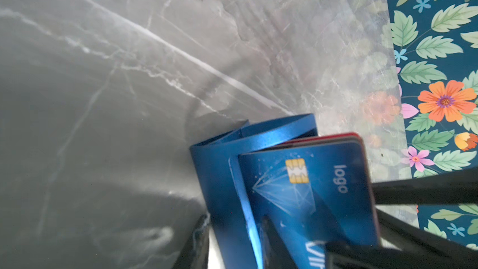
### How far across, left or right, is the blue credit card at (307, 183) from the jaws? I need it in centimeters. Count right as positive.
+2.9

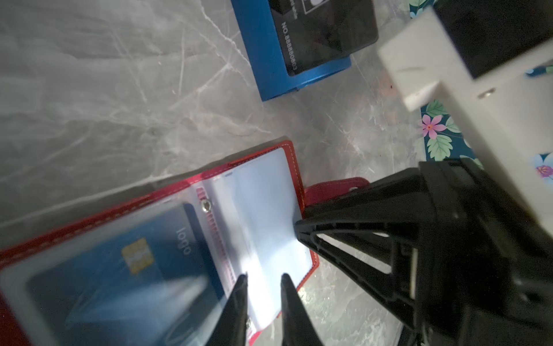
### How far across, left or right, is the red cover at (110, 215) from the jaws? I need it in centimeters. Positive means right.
-6.5

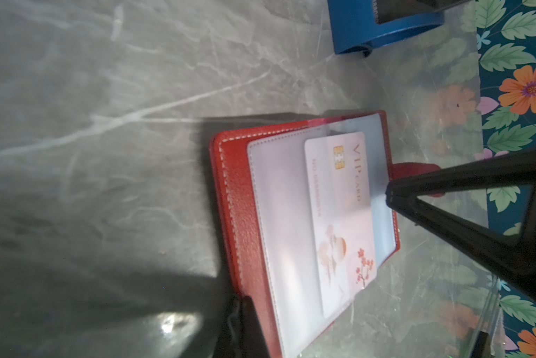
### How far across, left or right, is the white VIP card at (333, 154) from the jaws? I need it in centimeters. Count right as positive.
+4.7

